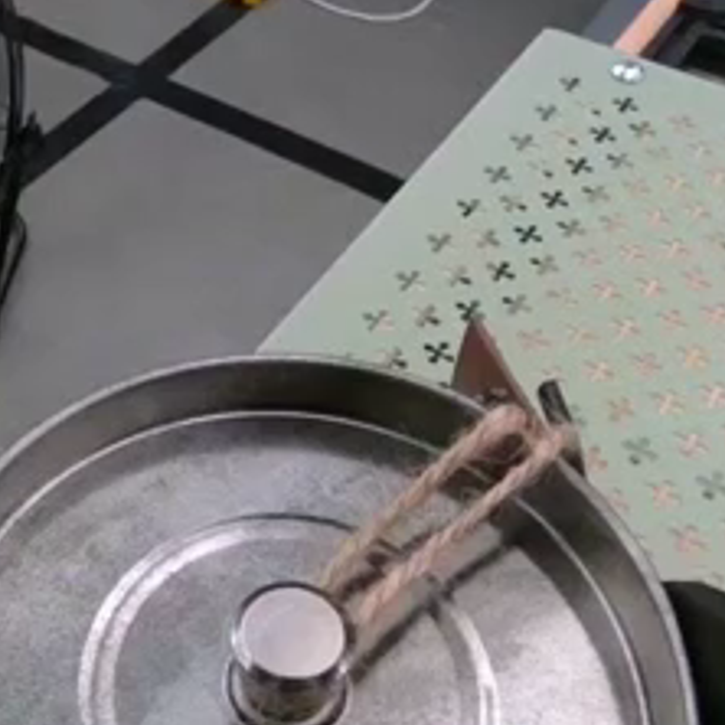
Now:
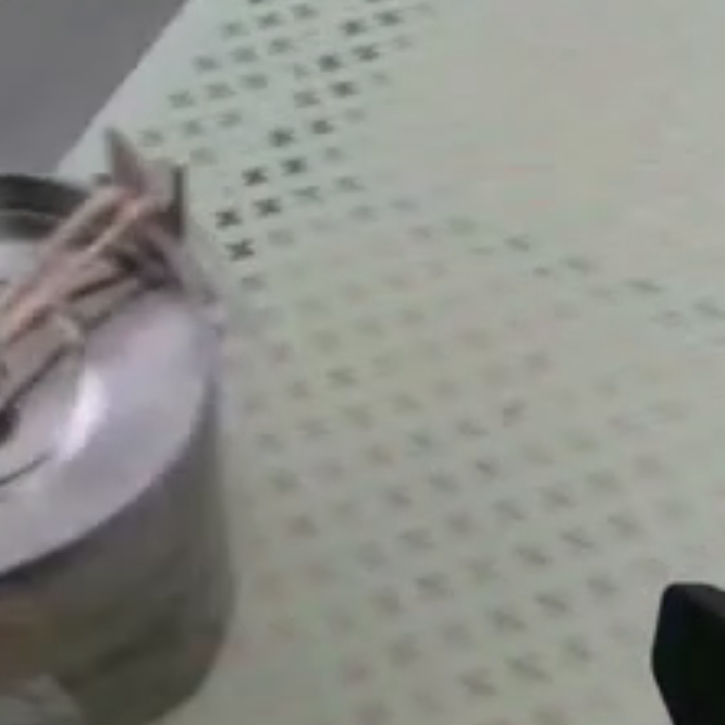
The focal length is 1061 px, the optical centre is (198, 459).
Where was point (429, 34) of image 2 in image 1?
[702, 237]
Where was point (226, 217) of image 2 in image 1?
hidden
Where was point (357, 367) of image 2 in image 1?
hidden
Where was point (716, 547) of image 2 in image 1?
out of view
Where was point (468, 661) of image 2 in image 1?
out of view
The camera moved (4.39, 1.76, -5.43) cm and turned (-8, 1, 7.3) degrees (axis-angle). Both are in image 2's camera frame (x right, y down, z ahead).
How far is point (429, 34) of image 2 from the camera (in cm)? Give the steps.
Same point in image 1: (702, 237)
Lens distortion: small
Corrected for the turn = (702, 237) rotated by (8, -1, -7.3) degrees = (658, 15)
Parallax in x = 658 - 429 = 229 px
Pixels from centre = 658 - 198 = 460 px
Depth = (focal length × move right - pixels from centre × move ahead) / parallax = (1061 × 4.39 - 460 × (-5.43)) / 229 = (4657.79 - (-2497.8)) / 229 = 7155.59 / 229 = 31.2 cm
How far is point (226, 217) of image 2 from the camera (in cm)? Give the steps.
Same point in image 1: hidden, so can't triangulate
Depth ≈ 28.1 cm
